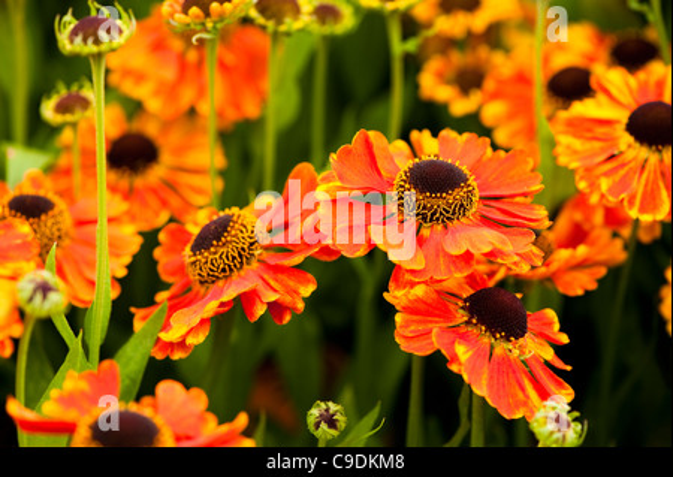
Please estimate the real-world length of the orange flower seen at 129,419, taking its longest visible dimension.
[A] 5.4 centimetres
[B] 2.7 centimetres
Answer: A
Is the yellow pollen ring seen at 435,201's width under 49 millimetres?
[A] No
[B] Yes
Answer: B
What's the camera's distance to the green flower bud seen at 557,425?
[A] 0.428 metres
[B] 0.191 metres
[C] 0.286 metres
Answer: C
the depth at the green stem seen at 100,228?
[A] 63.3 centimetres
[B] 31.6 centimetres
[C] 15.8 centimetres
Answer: B
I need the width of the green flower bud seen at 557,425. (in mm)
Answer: 12 millimetres
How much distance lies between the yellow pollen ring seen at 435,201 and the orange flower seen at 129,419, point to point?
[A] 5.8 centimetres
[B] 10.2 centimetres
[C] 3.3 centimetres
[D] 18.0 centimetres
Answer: B
